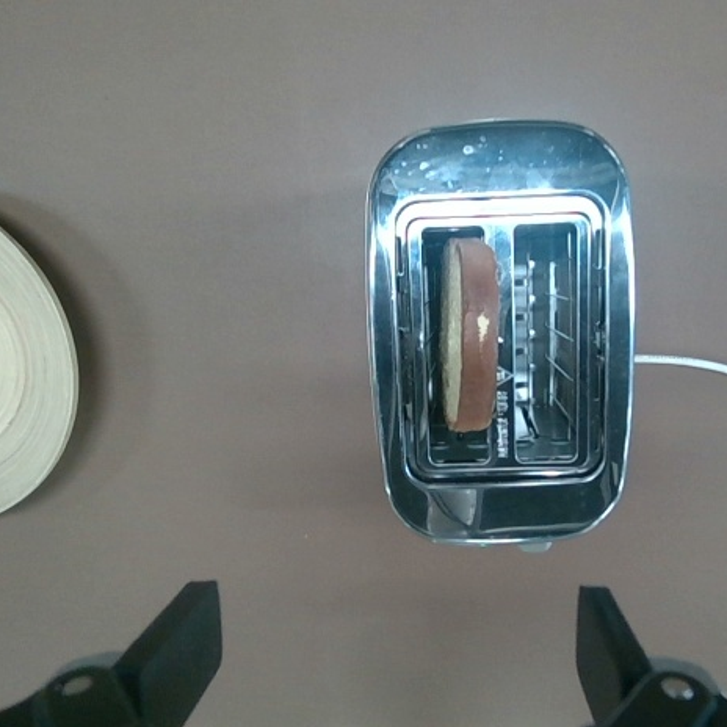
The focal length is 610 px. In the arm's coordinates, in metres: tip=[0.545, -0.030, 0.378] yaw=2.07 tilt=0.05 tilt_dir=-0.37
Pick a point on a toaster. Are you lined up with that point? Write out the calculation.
Toaster: pixel (569, 173)
Going straight down, the gripper lands at: (437, 427)
Gap right in the picture ≈ 0.076 m
Gap up in the picture ≈ 0.145 m
Picture right, in the arm's axes = (cos(yaw), sin(yaw)) = (cos(2.07), sin(2.07)) = (-0.479, 0.878)
Picture up, in the arm's axes = (-sin(yaw), cos(yaw)) = (-0.878, -0.479)
Move = gap right × picture right + gap up × picture up = 0.076 × (-0.479, 0.878) + 0.145 × (-0.878, -0.479) = (-0.164, -0.003) m
Target = tip + move = (0.545, -0.030) + (-0.164, -0.003) = (0.381, -0.033) m
Length of the move = √((-0.164)² + (-0.003)²) = 0.164 m
Lined up (within 0.02 m)? 0.164 ≥ 0.02, so no
